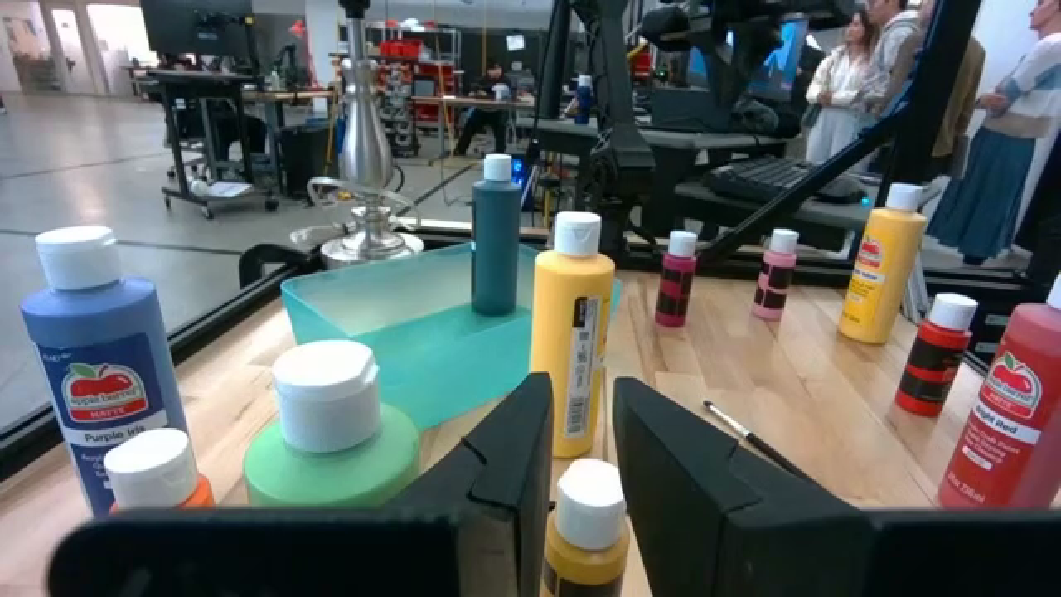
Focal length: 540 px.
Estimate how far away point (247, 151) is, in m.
3.530
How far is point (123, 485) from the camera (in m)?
0.207
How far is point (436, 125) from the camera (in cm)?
479.7
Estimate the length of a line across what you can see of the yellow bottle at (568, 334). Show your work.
True size: about 16.5 cm
Endpoints: (559, 457), (579, 212)
Size in pixels = sqrt((579 - 559)^2 + (457 - 212)^2) = 246 px
